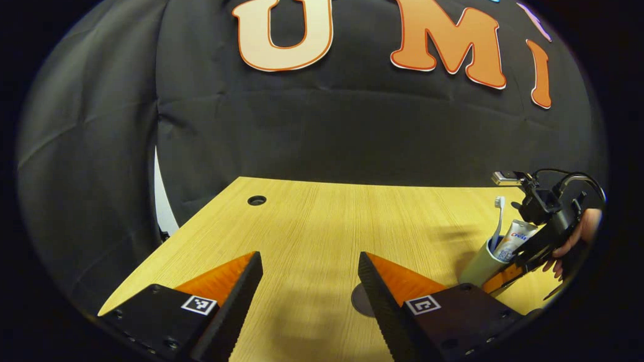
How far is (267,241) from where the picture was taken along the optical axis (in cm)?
41.9

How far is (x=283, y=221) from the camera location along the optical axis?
0.496 meters

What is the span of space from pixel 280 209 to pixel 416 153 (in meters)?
0.448

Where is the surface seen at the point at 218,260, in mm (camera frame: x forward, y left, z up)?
(341, 212, -193)

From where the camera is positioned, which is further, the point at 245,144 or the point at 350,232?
the point at 245,144

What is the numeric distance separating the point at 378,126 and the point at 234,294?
55.0 centimetres

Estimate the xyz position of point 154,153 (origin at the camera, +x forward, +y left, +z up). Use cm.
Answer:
(52.2, 60.8, 10.2)

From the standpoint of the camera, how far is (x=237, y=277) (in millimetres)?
105

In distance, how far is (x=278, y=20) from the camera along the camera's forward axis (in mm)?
390

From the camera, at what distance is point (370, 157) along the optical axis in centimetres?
58.7

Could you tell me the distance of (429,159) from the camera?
0.553m

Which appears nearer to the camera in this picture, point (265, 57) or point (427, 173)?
point (265, 57)

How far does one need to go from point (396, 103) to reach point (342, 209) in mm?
371

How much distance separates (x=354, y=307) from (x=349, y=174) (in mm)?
458

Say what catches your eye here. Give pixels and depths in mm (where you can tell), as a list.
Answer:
- desktop (317, 227): 476 mm
- cup (481, 264)

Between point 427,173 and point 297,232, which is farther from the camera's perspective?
point 427,173

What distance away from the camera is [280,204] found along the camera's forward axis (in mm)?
568

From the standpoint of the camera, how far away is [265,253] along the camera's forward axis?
0.382 metres
